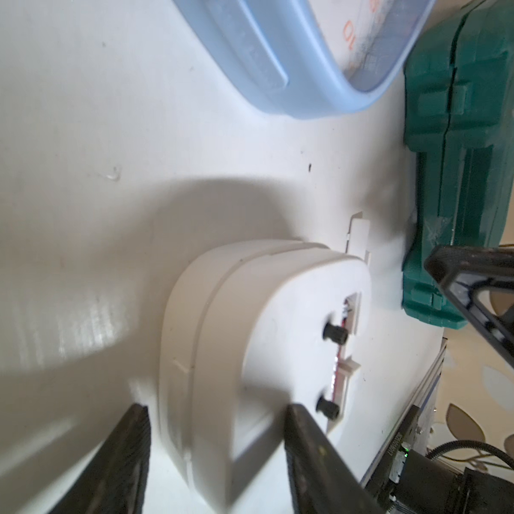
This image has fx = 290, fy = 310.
<question>If I wanted my jaws lined up with the white battery cover at (359,236), how far would I slide sideways?</question>
<answer>97 mm to the right</answer>
<question>How far ahead, along the approach direction, is the white battery cover at (359,236) from the gripper fingers?</question>
<answer>Roughly 119 mm</answer>
